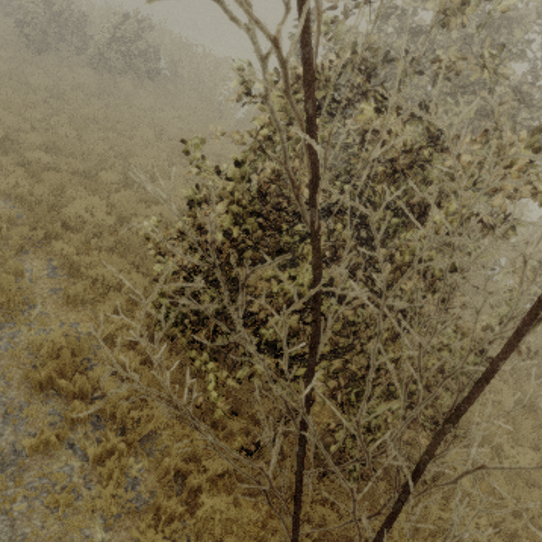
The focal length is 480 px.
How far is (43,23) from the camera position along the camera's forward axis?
2108 centimetres

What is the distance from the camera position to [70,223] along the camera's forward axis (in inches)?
425

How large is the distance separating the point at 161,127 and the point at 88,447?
13.2 m

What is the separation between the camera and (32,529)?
5.33 meters

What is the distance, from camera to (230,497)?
577cm

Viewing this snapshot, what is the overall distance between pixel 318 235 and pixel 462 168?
2.74 m

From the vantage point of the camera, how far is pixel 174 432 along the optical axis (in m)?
7.00

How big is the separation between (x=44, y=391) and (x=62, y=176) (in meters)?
6.58

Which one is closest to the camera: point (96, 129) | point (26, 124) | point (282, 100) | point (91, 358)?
point (282, 100)

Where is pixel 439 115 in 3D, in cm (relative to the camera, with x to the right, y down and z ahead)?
(325, -295, 931)

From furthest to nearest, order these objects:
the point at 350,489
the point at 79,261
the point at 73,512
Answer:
the point at 79,261 → the point at 73,512 → the point at 350,489

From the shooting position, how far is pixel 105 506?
5452 millimetres

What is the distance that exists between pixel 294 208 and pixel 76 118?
38.1 ft

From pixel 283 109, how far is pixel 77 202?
7768mm

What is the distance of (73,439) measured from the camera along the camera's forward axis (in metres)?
6.38

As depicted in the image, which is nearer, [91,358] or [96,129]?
[91,358]

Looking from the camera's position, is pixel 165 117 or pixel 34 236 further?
pixel 165 117

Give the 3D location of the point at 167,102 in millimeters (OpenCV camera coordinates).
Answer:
(-4184, -6834, 20232)

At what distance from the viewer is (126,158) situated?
14.5 metres

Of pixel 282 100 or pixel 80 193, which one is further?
pixel 80 193

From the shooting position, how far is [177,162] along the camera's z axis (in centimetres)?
1497

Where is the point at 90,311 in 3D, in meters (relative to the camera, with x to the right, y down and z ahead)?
(-3.20, 0.73, 8.71)
